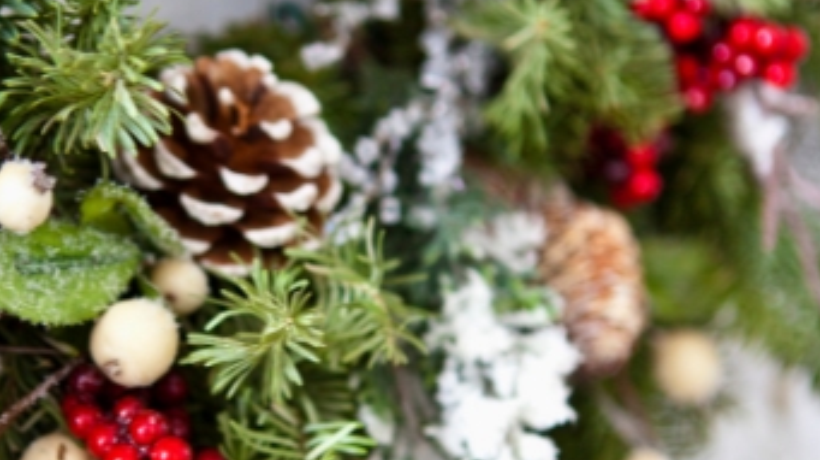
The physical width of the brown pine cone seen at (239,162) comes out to 50 millimetres.
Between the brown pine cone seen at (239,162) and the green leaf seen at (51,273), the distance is 69 millimetres.
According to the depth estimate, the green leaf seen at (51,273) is 377 millimetres from the camera.
